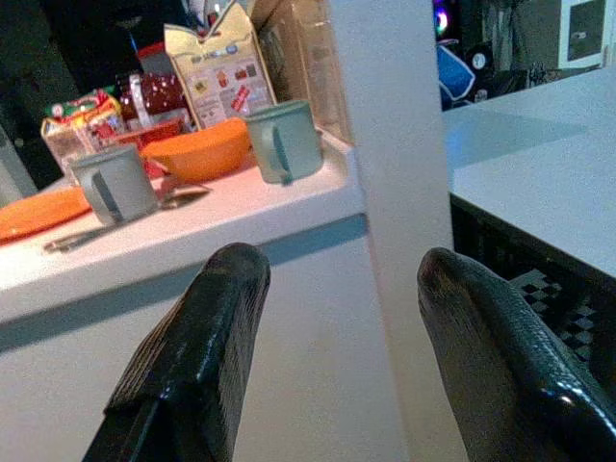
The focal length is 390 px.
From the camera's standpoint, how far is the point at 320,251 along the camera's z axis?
1.447ft

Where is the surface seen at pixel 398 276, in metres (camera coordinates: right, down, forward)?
(0.103, 0.056, 0.467)

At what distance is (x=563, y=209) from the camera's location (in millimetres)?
418

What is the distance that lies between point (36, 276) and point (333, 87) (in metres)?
0.346

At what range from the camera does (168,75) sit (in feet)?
2.438

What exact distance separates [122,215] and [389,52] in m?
0.357

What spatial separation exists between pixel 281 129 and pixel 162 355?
39.9 centimetres

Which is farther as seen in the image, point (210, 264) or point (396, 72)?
point (396, 72)

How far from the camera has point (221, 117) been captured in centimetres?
67.8

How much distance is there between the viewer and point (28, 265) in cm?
41.7

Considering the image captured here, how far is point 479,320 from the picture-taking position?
70 mm

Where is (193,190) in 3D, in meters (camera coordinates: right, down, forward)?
(-0.164, -0.055, 0.543)

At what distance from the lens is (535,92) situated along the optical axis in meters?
0.896

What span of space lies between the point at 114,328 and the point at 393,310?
0.322 meters

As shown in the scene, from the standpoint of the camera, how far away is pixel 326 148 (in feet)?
1.576

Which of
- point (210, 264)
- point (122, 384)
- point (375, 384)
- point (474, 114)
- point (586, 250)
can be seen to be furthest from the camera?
point (474, 114)

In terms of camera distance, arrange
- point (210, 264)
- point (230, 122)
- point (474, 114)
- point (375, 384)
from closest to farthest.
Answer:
point (210, 264)
point (375, 384)
point (230, 122)
point (474, 114)

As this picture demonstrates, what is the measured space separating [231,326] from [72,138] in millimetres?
798

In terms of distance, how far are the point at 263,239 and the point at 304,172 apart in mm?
103

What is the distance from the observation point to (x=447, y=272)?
86 millimetres

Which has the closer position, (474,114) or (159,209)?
(159,209)

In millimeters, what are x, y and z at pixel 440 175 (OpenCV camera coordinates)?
(137, -58, 423)

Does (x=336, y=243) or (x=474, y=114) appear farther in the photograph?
(x=474, y=114)
